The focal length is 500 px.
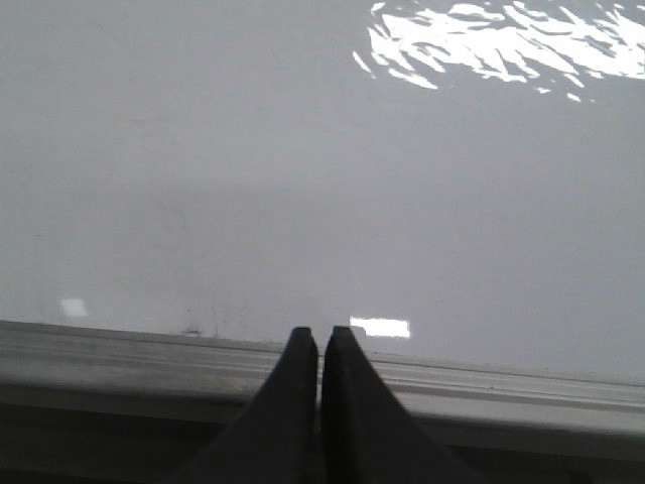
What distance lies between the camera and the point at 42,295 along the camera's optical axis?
168 millimetres

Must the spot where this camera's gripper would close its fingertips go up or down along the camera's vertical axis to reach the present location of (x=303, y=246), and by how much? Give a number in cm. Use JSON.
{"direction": "up", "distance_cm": 2.5}

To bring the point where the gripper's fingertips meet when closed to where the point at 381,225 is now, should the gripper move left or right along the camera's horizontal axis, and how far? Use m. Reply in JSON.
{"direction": "right", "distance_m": 0.020}

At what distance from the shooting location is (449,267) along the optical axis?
0.553 feet

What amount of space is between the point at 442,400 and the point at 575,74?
12.5 cm

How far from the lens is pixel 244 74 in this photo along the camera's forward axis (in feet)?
0.576

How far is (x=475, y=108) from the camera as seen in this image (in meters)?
0.175

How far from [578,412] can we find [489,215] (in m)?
0.070

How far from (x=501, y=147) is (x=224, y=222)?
99mm

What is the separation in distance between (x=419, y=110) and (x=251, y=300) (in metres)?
0.088

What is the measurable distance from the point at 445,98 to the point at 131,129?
0.110 m

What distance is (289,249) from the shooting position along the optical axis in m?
0.170

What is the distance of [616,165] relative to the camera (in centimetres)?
17.3

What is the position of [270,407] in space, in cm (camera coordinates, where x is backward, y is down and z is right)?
(-7.9, 2.9, -0.8)

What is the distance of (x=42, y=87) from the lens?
174 millimetres

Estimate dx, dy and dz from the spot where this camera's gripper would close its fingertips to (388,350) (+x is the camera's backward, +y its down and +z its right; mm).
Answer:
(-50, 10, 22)

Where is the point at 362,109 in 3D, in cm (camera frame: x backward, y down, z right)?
(-17.4, -3.9, 1.4)

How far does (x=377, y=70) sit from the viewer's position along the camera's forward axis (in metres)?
0.176

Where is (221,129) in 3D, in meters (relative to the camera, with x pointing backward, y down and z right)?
(-0.174, -0.032, -0.036)

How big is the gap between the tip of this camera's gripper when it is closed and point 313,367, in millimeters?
24

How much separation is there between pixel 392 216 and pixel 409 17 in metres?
0.073

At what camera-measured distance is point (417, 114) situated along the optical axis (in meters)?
0.174
